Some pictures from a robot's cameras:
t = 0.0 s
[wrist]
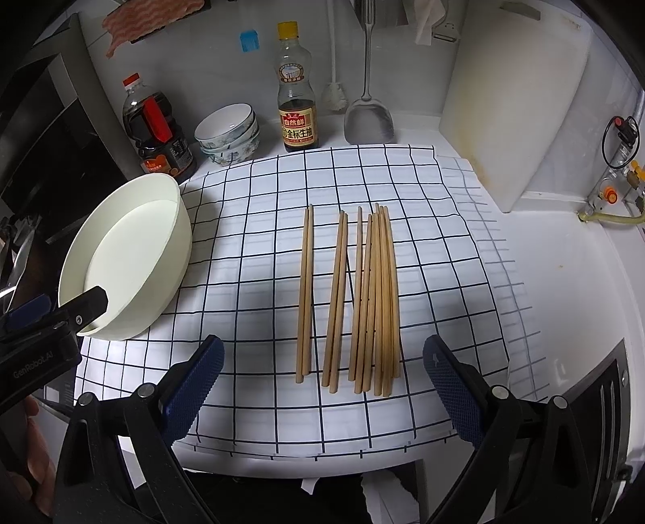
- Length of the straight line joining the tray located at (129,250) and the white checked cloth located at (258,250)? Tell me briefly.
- About 23.8 cm.
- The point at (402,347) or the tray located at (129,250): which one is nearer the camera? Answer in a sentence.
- The nearer one is the point at (402,347).
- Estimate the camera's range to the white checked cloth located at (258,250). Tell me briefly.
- Close to 33.4 cm.
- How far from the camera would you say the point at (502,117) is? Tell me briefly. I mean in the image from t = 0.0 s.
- Close to 26.5 cm.
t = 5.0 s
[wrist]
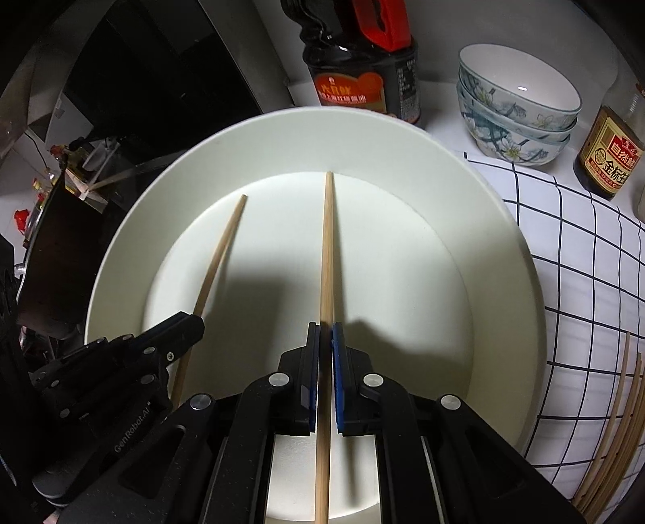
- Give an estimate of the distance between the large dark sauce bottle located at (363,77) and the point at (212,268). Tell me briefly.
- ~18.8 cm
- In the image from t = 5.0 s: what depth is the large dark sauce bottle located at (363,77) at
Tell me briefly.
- Approximately 14.2 cm.
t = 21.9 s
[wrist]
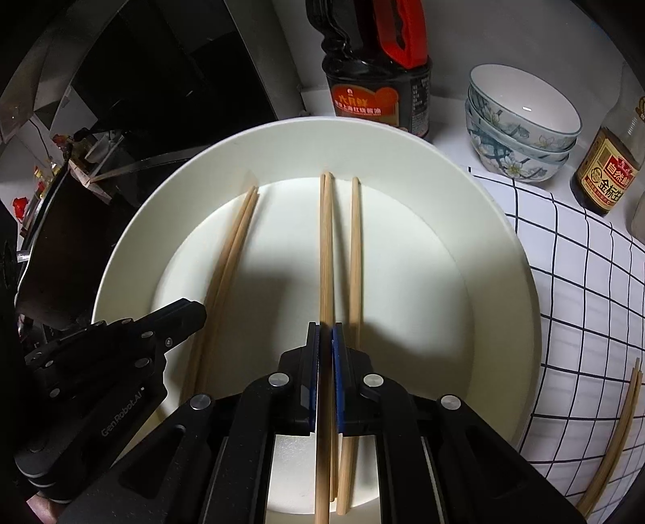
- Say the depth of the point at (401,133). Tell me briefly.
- Depth: 13.1 cm.
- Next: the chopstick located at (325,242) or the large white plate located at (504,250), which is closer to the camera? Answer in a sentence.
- The large white plate is closer to the camera.
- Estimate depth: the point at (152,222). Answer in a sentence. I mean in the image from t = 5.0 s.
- The camera is 18.1 cm from the point at (152,222).
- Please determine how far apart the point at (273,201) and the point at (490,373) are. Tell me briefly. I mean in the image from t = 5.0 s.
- About 18.5 cm, straight-line.
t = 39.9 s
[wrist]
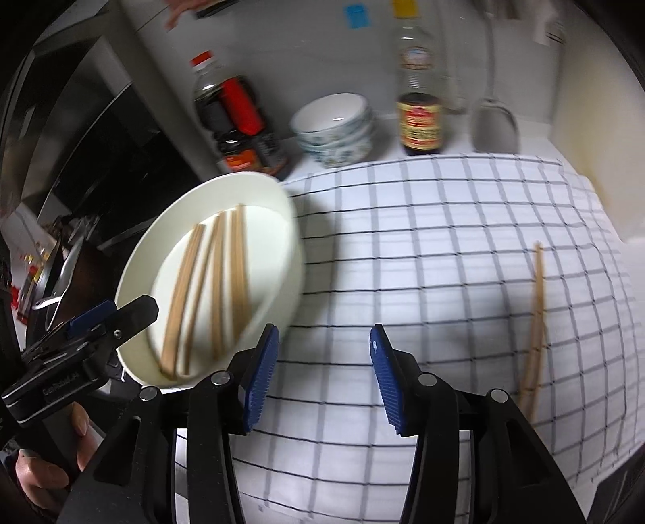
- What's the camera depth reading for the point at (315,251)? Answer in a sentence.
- The camera is 30.5 cm from the point at (315,251).
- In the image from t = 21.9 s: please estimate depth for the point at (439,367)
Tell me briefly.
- 12.9 cm from the camera.
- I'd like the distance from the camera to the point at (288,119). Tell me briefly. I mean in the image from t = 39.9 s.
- About 38.8 cm from the camera.
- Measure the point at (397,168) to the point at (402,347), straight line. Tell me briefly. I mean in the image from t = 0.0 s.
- ~29.7 cm
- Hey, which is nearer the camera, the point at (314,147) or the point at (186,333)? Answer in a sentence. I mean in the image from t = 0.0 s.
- The point at (186,333) is closest.
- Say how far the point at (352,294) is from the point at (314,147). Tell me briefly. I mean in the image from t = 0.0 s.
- Roughly 30.1 cm.
